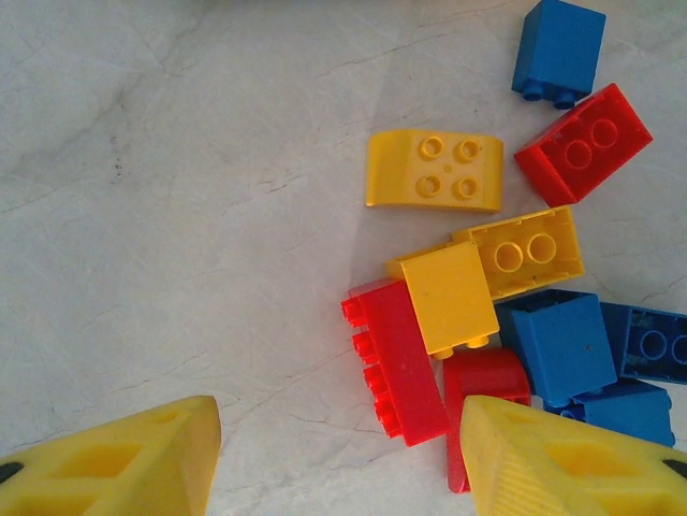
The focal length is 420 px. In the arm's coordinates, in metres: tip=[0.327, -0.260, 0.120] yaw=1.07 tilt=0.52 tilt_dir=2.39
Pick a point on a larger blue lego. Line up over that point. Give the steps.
Larger blue lego: at (647, 339)
Going straight down, the gripper lands at: (307, 348)
Offset right in the picture ≈ 0.154 m
Offset up in the picture ≈ 0.003 m
Picture right, in the arm's axes = (cos(yaw), sin(yaw)) = (cos(1.07), sin(1.07)) = (0.480, 0.877)
Picture up, in the arm's axes = (-sin(yaw), cos(yaw)) = (-0.877, 0.480)
Move = offset right × picture right + offset up × picture up = 0.154 × (0.480, 0.877) + 0.003 × (-0.877, 0.480) = (0.071, 0.136) m
Target = tip + move = (0.327, -0.260) + (0.071, 0.136) = (0.398, -0.124) m
Distance to move = √(0.071² + 0.136²) = 0.153 m
Already lined up (within 0.02 m)? 0.153 ≥ 0.02, so no
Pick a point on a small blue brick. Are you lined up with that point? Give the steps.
Small blue brick: at (633, 407)
Going straight down, the gripper lands at: (307, 348)
Offset right in the picture ≈ 0.135 m
Offset up in the picture ≈ -0.023 m
Picture right, in the arm's axes = (cos(yaw), sin(yaw)) = (cos(1.07), sin(1.07)) = (0.480, 0.877)
Picture up, in the arm's axes = (-sin(yaw), cos(yaw)) = (-0.877, 0.480)
Move = offset right × picture right + offset up × picture up = 0.135 × (0.480, 0.877) + (-0.023) × (-0.877, 0.480) = (0.085, 0.107) m
Target = tip + move = (0.327, -0.260) + (0.085, 0.107) = (0.412, -0.153) m
Distance to move = √(0.085² + 0.107²) = 0.137 m
Lined up (within 0.02 m)? 0.137 ≥ 0.02, so no
